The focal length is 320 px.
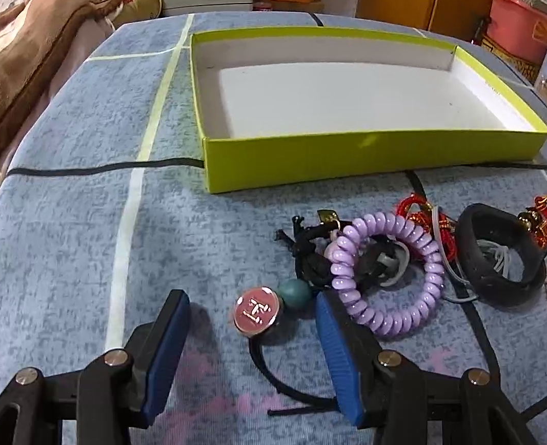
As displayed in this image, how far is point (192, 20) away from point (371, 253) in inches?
13.59

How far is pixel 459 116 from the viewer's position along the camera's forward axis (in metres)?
0.22

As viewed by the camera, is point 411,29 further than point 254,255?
Yes

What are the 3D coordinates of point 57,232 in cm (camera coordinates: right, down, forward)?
(-10.7, 0.5, 13.0)

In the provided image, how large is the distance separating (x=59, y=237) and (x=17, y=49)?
67.1 centimetres

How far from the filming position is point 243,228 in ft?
0.47

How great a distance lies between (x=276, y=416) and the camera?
0.10 meters

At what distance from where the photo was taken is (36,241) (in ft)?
0.41

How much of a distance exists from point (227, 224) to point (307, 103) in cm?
11.4

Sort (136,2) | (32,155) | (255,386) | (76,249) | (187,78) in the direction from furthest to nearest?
(136,2) → (187,78) → (32,155) → (76,249) → (255,386)

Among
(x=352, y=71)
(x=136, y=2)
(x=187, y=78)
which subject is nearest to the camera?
(x=187, y=78)

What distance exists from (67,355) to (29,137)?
16.6 cm

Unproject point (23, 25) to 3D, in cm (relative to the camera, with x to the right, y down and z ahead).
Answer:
(-69.6, -56.0, 54.4)

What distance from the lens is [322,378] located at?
10.8 centimetres

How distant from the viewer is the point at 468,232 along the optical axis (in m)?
0.13

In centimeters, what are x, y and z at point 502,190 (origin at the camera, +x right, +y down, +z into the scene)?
(16.0, -2.1, 17.6)

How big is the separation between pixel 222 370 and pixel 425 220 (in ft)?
0.37

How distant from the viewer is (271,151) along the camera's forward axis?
140 mm

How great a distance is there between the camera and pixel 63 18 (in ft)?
1.52

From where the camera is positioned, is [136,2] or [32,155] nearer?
[32,155]

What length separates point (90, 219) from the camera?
13.7cm

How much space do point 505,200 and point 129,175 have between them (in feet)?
0.78

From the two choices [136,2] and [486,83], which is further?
[136,2]
